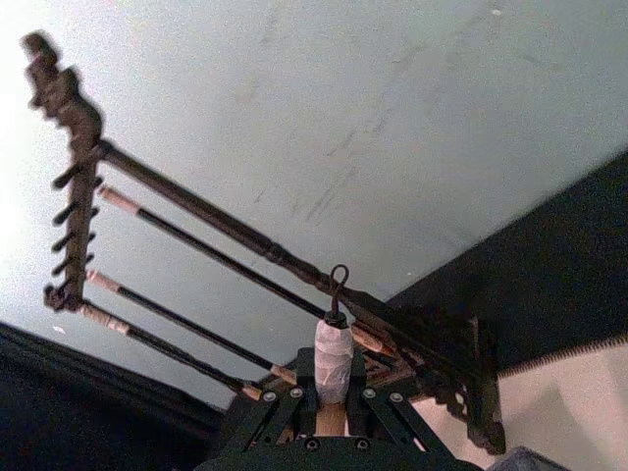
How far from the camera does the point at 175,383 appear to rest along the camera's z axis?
101.5 centimetres

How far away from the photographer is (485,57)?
0.29 m

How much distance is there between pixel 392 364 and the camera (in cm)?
32.1

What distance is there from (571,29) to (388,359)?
27.6 cm

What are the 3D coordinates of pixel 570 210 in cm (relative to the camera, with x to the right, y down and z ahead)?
(21.8, -2.1, 32.2)

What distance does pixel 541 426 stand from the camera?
0.25m

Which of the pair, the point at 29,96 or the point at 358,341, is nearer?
the point at 358,341

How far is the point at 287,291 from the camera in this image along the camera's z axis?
0.27m

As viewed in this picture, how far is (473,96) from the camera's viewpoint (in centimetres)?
31.1

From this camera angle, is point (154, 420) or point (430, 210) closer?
point (430, 210)

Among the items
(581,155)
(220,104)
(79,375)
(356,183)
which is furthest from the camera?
(79,375)

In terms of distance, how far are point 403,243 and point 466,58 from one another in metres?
0.21

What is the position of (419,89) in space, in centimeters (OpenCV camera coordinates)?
(8.9, -12.0, 31.7)

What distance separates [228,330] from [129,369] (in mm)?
478

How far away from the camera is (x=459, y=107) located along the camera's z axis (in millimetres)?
320

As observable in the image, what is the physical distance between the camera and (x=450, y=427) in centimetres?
31.4

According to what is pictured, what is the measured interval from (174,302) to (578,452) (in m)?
0.61

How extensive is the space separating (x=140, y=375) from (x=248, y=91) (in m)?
0.93

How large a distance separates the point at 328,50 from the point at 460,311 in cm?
27.1

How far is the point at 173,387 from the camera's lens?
1.04m

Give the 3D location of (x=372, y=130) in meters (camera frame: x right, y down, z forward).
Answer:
(0.055, -0.096, 0.354)

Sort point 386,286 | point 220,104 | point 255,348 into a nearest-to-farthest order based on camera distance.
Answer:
point 220,104 < point 386,286 < point 255,348

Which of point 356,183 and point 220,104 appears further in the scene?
point 356,183
